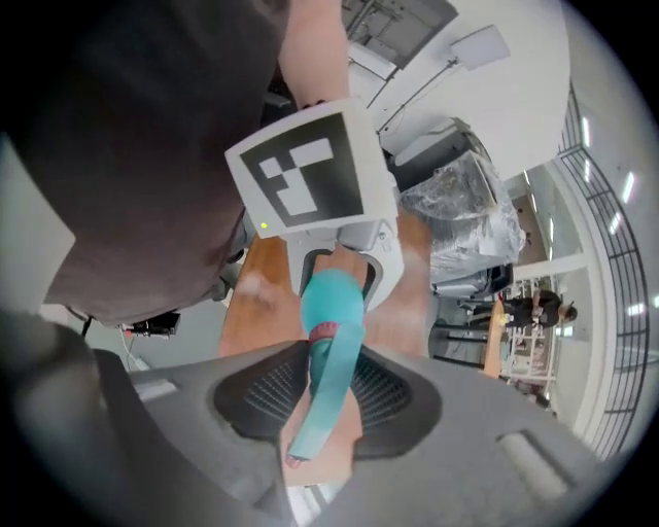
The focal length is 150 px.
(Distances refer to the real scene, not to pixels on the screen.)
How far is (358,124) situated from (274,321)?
1.091ft

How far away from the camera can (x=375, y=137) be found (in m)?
0.062

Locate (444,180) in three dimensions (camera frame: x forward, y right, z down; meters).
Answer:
(0.658, 0.597, -0.443)

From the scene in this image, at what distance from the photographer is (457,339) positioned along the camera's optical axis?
1.542 metres

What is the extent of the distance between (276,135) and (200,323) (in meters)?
1.229

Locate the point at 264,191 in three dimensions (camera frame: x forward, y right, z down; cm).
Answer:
(9.3, -4.4, -4.8)

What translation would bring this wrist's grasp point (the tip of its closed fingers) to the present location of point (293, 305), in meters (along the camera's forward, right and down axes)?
(0.219, -0.073, 0.035)

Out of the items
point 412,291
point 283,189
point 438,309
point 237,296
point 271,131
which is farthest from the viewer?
point 438,309

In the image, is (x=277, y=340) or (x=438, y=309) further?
(x=438, y=309)

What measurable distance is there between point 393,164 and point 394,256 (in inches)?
73.19

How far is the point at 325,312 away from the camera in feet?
0.436

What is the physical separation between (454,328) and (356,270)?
5.762 ft

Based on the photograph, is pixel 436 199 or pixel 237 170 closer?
pixel 237 170

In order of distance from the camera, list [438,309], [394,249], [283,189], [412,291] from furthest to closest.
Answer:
1. [438,309]
2. [412,291]
3. [394,249]
4. [283,189]

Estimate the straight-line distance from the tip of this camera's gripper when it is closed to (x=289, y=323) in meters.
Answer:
0.236

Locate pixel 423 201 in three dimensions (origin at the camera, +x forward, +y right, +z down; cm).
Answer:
(76.2, 51.7, -35.3)

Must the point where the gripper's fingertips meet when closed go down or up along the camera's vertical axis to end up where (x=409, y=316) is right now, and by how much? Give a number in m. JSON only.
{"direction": "down", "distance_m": 0.116}

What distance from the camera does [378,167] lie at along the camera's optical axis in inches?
2.87

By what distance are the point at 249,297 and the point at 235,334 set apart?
7.8cm

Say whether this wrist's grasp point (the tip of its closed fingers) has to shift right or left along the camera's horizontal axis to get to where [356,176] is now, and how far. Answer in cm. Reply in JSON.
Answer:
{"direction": "right", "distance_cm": 2.1}

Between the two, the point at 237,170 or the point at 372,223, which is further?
the point at 372,223

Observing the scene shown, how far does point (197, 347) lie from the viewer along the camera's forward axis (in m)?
0.783

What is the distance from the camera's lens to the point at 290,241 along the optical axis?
0.479ft

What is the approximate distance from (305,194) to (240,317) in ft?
0.943

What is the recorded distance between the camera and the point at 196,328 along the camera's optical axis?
2.643 ft

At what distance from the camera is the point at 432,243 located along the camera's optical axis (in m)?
0.796

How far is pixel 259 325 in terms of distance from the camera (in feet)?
0.946
